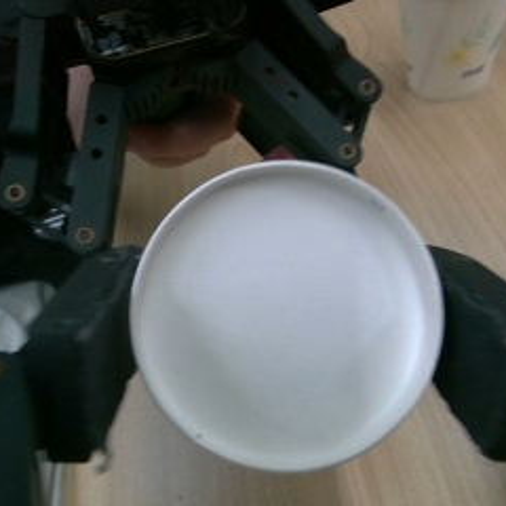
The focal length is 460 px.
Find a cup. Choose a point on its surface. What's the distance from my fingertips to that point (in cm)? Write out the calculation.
Where the fingertips would meet: pixel (273, 279), depth ≈ 11.2 cm
Cup: pixel (454, 28), depth ≈ 26.7 cm
Ahead = object depth - fingertip depth = 26.7 - 11.2 = 15.5 cm
Right of the fingertips ≈ 11.9 cm
Down from the fingertips ≈ -13.8 cm
Total distance = √(ahead² + right² + down²) = √(15.5² + 11.9² + (-13.8)²) = 23.9 cm
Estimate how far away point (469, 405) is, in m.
0.075
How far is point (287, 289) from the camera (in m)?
0.079
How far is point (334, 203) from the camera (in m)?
0.079
